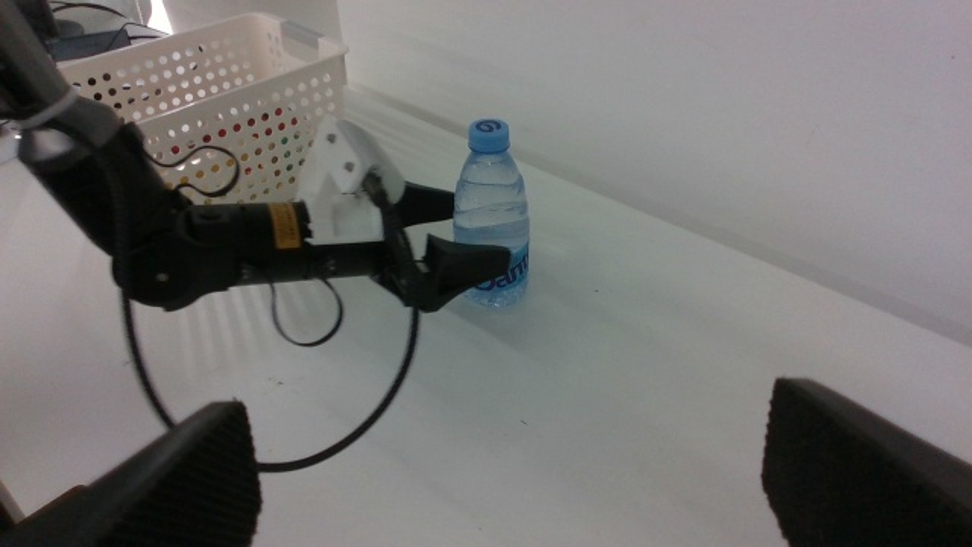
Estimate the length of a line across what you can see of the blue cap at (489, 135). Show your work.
Physical size ≈ 2.9 cm
Opposite edges: (470, 135), (508, 135)
Size in pixels = 508 − 470 = 38 px
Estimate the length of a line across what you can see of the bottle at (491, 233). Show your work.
Physical size ≈ 16.1 cm
Opposite edges: (491, 119), (491, 307)
Size in pixels = 307 − 119 = 188 px
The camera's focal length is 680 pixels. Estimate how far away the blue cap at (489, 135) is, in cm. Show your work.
Distance from the camera = focal length × physical size / size in pixels = 680 × 2.9 / 38 = 51.9 cm
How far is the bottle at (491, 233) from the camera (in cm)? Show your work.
Distance from the camera = focal length × physical size / size in pixels = 680 × 16.1 / 188 = 58.2 cm
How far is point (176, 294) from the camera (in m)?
0.417
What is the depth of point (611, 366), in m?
0.541
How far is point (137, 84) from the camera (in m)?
0.736
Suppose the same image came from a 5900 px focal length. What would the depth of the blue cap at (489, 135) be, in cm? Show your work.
Distance from the camera = focal length × physical size / size in pixels = 5900 × 2.9 / 38 = 450.3 cm
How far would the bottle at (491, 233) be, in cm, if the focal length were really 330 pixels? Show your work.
Distance from the camera = focal length × physical size / size in pixels = 330 × 16.1 / 188 = 28.3 cm
